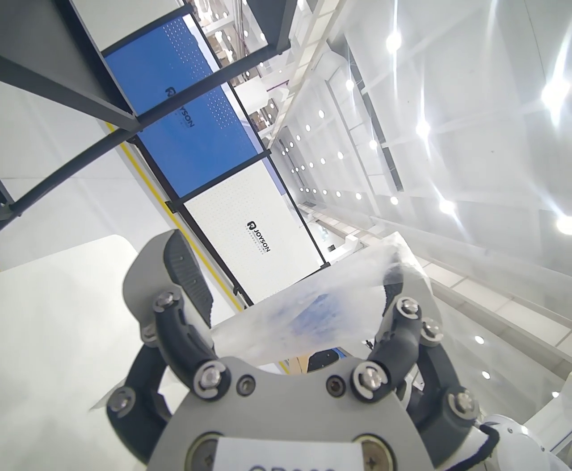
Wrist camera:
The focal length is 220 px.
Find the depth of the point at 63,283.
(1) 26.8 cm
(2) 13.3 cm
(1) 26.8 cm

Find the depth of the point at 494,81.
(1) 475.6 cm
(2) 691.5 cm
(1) 475.6 cm

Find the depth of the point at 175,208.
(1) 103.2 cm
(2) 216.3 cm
(2) 216.3 cm

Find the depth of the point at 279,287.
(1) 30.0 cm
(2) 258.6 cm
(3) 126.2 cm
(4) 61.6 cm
(2) 258.6 cm

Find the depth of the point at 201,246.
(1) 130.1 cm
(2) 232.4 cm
(2) 232.4 cm

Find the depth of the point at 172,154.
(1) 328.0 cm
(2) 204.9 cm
(2) 204.9 cm

